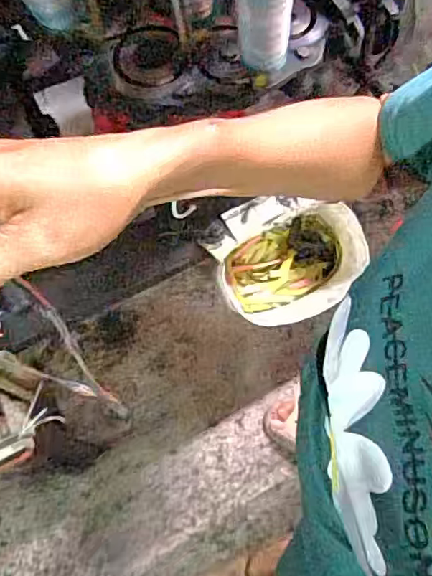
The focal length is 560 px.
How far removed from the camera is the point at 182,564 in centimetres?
114.4

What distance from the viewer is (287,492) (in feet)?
3.876

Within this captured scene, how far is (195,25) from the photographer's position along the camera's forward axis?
0.533m

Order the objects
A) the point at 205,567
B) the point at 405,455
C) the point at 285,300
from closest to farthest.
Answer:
the point at 405,455 < the point at 285,300 < the point at 205,567

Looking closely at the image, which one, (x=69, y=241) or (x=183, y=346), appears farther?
(x=183, y=346)

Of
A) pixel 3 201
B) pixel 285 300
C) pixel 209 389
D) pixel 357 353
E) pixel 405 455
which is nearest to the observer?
pixel 3 201

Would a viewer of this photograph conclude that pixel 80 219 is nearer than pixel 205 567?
Yes

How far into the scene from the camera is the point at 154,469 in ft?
3.955

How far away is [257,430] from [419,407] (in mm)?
983

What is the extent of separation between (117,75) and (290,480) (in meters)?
0.910

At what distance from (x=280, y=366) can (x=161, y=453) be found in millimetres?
297

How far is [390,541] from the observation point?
27.1 centimetres

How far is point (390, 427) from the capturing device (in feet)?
0.908

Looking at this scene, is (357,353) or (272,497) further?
(272,497)

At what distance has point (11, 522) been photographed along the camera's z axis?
1.198m

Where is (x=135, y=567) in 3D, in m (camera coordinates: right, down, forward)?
(-0.141, 0.509, 1.161)

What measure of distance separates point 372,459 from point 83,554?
1.030 metres

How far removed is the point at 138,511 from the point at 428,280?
1.045 metres

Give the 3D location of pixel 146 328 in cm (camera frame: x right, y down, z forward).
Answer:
(-14.6, 8.2, 129.1)

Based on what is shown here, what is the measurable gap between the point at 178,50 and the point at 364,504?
1.437 ft

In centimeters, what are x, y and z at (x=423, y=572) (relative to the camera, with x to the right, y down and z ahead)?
(9.0, 12.1, 25.2)

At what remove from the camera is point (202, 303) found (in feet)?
4.285

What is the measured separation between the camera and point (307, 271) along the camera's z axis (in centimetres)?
77.5
